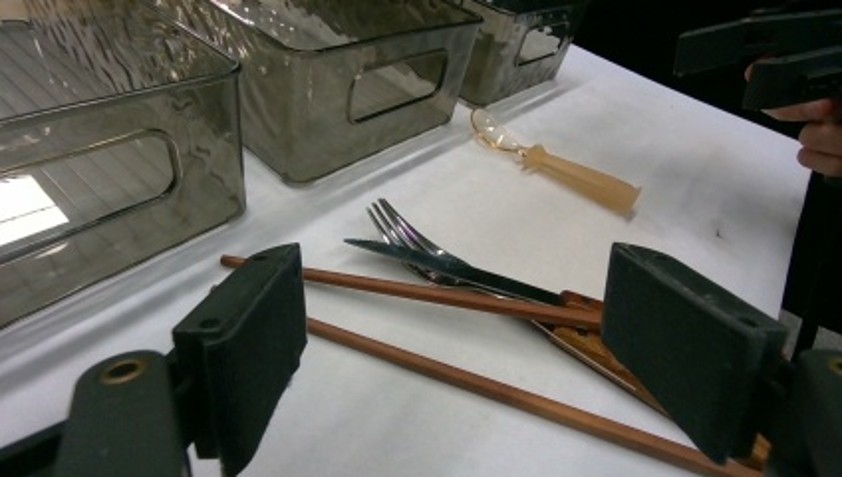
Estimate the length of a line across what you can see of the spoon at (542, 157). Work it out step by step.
Actual size ≈ 13.2 cm
Edge pixels: (471, 122), (633, 203)
Apparent size = √((633 − 471)² + (203 − 122)²) = 181 px
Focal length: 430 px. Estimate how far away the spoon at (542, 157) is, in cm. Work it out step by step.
Distance from the camera = focal length × actual size / apparent size = 430 × 13.2 / 181 = 31.4 cm
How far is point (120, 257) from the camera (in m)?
0.17
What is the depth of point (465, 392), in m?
0.17
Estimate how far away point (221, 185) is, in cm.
19.2
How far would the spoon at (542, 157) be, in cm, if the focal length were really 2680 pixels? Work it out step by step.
Distance from the camera = focal length × actual size / apparent size = 2680 × 13.2 / 181 = 195.4 cm
